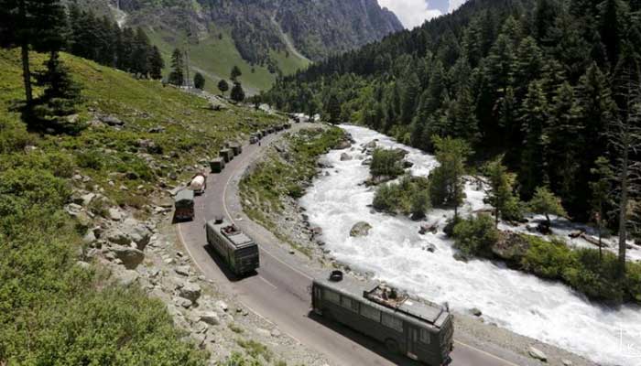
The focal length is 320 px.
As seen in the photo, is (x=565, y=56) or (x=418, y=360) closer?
(x=418, y=360)

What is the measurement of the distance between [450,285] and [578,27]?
56.9m

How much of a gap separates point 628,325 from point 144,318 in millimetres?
31794

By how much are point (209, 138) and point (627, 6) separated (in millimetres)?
77480

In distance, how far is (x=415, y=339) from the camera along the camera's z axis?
1680cm

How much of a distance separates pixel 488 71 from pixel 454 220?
140 ft

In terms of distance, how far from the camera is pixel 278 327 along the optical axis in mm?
20062

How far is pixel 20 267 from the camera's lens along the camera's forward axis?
11.6 meters

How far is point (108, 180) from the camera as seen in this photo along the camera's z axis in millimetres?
33062

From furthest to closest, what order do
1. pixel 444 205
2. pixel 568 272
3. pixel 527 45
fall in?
pixel 527 45 > pixel 444 205 > pixel 568 272

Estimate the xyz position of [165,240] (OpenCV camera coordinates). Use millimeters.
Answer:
(-14349, 5291, 29656)

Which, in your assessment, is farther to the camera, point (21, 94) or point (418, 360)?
point (21, 94)

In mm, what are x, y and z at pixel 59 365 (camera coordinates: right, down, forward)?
(-6510, 4565, 8016)

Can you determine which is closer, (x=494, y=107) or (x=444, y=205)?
(x=444, y=205)

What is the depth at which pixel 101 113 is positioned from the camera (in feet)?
171

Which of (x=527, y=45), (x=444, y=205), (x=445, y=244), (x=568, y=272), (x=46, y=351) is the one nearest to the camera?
(x=46, y=351)

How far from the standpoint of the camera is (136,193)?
35125mm

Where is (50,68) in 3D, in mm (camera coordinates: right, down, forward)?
(-26402, -11251, 31406)

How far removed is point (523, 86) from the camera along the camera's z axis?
5728cm

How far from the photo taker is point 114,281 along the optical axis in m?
14.7

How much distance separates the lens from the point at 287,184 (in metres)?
55.1

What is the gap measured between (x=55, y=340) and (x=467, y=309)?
2540 cm

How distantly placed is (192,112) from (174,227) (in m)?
51.9
